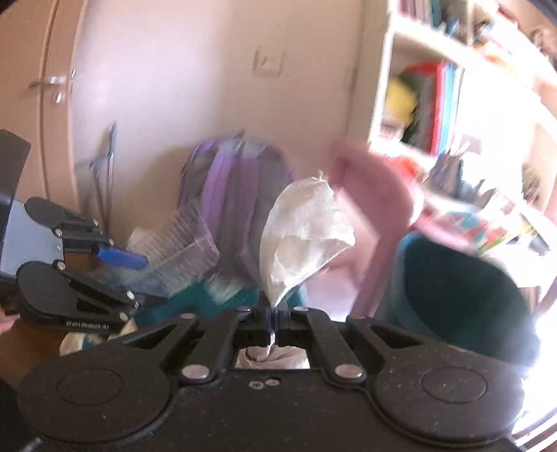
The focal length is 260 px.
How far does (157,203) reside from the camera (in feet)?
2.909

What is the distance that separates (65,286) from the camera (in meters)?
0.144

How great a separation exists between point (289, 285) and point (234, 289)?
2.053ft

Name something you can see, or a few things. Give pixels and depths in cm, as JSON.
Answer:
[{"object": "tissue", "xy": [305, 240], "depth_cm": 11.2}]

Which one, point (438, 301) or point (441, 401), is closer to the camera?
point (441, 401)

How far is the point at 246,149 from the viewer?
0.730 meters

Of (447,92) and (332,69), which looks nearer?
(447,92)

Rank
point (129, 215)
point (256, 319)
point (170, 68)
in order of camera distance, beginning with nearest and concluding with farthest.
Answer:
point (256, 319) < point (170, 68) < point (129, 215)

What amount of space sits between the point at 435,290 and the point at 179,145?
0.831m

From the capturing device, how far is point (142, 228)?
907 millimetres

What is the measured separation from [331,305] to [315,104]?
0.667m

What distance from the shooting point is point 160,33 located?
1.978ft

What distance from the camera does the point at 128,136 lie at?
0.764 meters

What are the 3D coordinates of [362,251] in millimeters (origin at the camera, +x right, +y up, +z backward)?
(361, -65, -1012)

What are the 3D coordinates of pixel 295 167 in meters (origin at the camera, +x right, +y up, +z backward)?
(0.072, 0.231, -0.849)

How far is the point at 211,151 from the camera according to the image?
727mm

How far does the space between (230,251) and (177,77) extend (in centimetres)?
60.2

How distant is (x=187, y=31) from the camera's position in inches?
24.05
